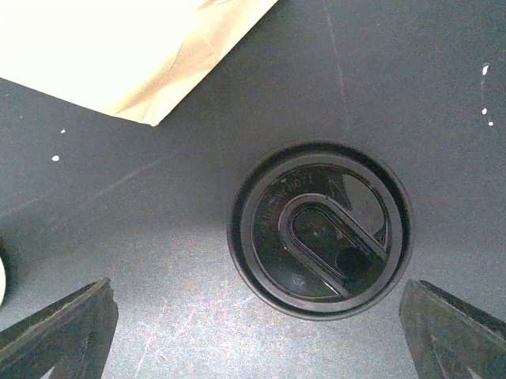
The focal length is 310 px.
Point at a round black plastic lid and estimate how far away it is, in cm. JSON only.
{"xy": [320, 223], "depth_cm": 14.2}
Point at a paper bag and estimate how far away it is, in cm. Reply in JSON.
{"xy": [125, 59], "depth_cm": 12.0}
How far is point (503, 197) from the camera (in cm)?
15.3
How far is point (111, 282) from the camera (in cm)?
18.6
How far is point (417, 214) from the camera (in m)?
0.159
